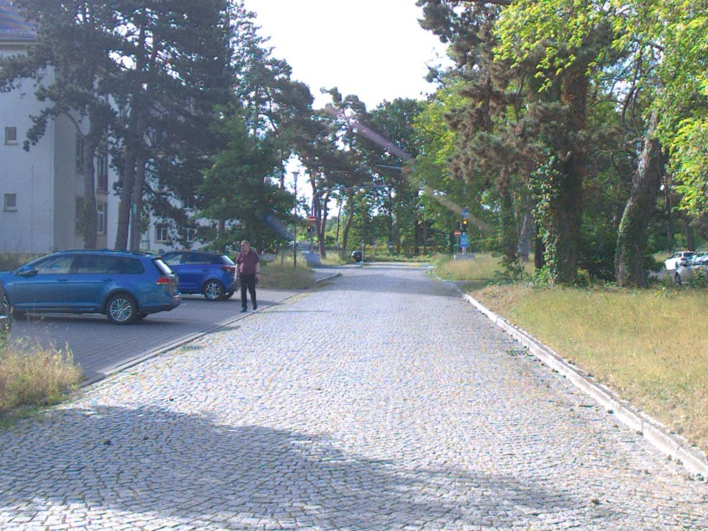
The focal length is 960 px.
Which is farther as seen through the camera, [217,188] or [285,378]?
[217,188]

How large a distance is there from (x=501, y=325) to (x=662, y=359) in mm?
9727

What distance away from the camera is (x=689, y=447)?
7459 mm

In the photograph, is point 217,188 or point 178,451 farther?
point 217,188

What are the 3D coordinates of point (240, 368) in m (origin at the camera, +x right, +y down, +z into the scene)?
(-1.52, 1.33, 13.00)

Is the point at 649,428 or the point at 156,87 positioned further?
the point at 156,87

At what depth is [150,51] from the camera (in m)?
48.6

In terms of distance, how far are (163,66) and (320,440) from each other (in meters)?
51.5

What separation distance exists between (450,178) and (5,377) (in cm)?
2598

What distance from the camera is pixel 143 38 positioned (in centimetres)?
5367

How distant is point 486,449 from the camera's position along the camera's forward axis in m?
7.53

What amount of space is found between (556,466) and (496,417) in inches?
82.8

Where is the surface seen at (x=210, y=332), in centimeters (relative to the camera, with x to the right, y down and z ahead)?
(-291, 128, 1967)

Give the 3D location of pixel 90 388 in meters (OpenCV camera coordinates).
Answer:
(-3.09, 1.38, 11.47)

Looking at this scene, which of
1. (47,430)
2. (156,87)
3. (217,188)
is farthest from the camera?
(156,87)

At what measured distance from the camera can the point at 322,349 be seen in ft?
50.0

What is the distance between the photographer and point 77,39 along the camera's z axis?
45.6m

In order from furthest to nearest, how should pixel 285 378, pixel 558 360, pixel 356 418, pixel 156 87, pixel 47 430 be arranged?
1. pixel 156 87
2. pixel 558 360
3. pixel 285 378
4. pixel 356 418
5. pixel 47 430

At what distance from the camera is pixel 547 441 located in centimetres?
797

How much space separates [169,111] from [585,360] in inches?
1629

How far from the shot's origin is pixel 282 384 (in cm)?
1117

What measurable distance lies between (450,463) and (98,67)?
4546cm

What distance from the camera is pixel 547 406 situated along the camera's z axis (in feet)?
32.7
